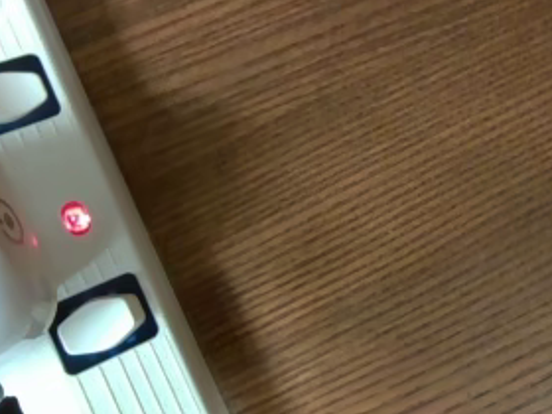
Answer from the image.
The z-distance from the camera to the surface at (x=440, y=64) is 16.2 centimetres.
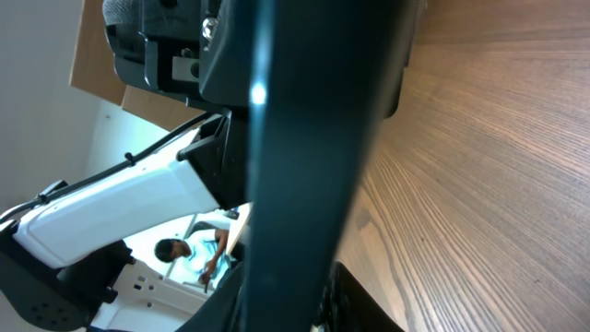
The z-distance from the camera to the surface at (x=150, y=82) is 11.8 centimetres.
